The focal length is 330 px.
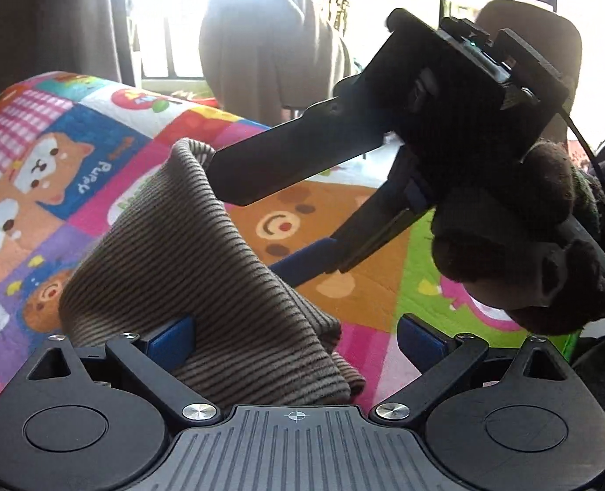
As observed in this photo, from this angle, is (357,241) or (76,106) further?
(76,106)

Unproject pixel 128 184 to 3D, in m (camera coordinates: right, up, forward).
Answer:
(-0.240, 0.082, 0.408)

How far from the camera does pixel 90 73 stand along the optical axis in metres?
0.626

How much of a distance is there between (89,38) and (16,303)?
69.7 cm

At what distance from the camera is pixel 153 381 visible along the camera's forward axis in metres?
0.069

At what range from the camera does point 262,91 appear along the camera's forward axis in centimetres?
115.9

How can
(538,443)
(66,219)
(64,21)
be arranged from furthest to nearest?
1. (64,21)
2. (66,219)
3. (538,443)

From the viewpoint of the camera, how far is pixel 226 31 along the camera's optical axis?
3.272ft

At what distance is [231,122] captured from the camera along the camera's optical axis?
506mm

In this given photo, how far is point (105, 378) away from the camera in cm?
8.1

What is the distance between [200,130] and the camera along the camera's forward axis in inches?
19.23

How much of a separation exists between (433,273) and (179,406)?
26.6 cm

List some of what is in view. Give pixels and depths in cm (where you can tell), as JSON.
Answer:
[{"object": "colourful play mat", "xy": [53, 176], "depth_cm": 38.7}, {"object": "striped garment", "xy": [189, 263]}]

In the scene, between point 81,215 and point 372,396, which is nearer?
point 372,396

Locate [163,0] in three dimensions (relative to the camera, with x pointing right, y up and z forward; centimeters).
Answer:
(-139.6, 246.3, 244.6)

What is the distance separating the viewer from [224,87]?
113.8cm

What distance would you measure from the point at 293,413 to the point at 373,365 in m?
0.163

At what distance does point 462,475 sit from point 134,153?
519 mm
